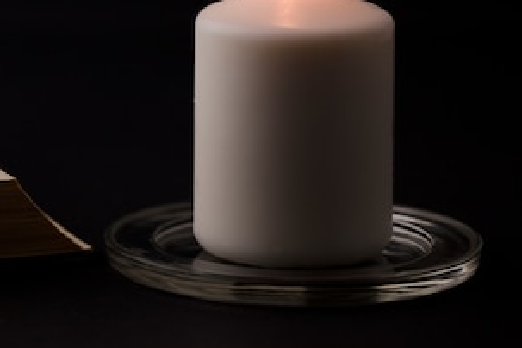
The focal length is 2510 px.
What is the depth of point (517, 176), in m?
0.809
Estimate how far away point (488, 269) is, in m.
0.703
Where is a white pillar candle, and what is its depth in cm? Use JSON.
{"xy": [293, 121], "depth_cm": 67.3}
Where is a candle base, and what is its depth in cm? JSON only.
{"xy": [223, 281], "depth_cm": 67.2}
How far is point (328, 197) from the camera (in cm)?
67.3
